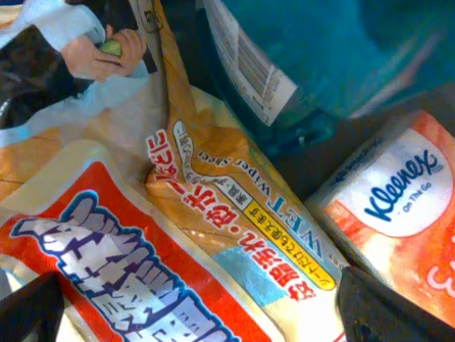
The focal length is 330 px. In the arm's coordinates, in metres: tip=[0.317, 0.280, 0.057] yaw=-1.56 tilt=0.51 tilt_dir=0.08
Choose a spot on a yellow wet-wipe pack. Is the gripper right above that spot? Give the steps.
Yellow wet-wipe pack: pixel (235, 250)
Where the gripper would land: (202, 276)
Error right in the picture: about 0.010 m
Error up in the picture: about 0.007 m
Picture right, in the arm's axes = (cos(yaw), sin(yaw)) = (cos(-1.56), sin(-1.56)) = (0.011, -1.000)
Picture up, in the arm's axes = (-sin(yaw), cos(yaw)) = (1.000, 0.011)
Move = error right * picture right + error up * picture up = 0.010 * (0.011, -1.000) + 0.007 * (1.000, 0.011) = (0.007, -0.010) m
Goal = tip + move = (0.317, 0.280) + (0.007, -0.010) = (0.324, 0.270) m
Length of the move = sqrt(0.007^2 + (-0.010)^2) = 0.012 m
Lined up (within 0.02 m)? 0.012 < 0.02, so yes
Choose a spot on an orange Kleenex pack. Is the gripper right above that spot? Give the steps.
Orange Kleenex pack: pixel (431, 220)
Where the gripper would land: (202, 276)
Error right in the picture: about 0.071 m
Error up in the picture: about 0.016 m
Picture right, in the arm's axes = (cos(yaw), sin(yaw)) = (cos(-1.56), sin(-1.56)) = (0.011, -1.000)
Picture up, in the arm's axes = (-sin(yaw), cos(yaw)) = (1.000, 0.011)
Move = error right * picture right + error up * picture up = 0.071 * (0.011, -1.000) + 0.016 * (1.000, 0.011) = (0.017, -0.071) m
Goal = tip + move = (0.317, 0.280) + (0.017, -0.071) = (0.334, 0.209) m
Length of the move = sqrt(0.017^2 + (-0.071)^2) = 0.073 m
Lined up (within 0.02 m)? 0.073 >= 0.02, so no
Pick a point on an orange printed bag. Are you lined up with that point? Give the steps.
Orange printed bag: pixel (12, 77)
Where the gripper would land: (202, 276)
Error right in the picture: about -0.036 m
Error up in the picture: about 0.048 m
Picture right, in the arm's axes = (cos(yaw), sin(yaw)) = (cos(-1.56), sin(-1.56)) = (0.011, -1.000)
Picture up, in the arm's axes = (-sin(yaw), cos(yaw)) = (1.000, 0.011)
Move = error right * picture right + error up * picture up = -0.036 * (0.011, -1.000) + 0.048 * (1.000, 0.011) = (0.048, 0.037) m
Goal = tip + move = (0.317, 0.280) + (0.048, 0.037) = (0.365, 0.317) m
Length of the move = sqrt(0.048^2 + 0.037^2) = 0.061 m
Lined up (within 0.02 m)? 0.061 >= 0.02, so no
